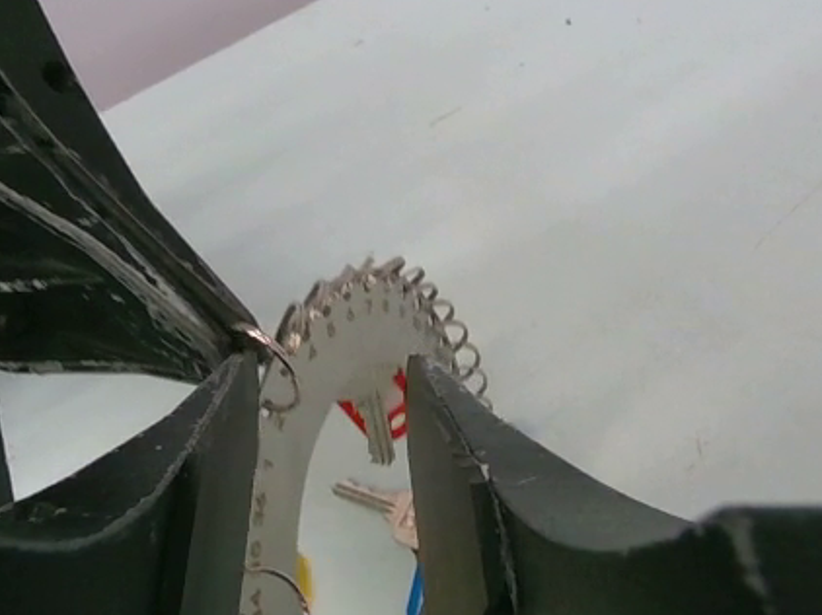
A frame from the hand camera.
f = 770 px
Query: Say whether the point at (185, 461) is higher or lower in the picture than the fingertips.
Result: lower
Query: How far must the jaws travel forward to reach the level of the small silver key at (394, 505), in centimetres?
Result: 4.2 cm
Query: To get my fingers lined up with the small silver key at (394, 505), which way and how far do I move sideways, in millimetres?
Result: 24 mm right
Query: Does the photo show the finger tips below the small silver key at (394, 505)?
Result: no
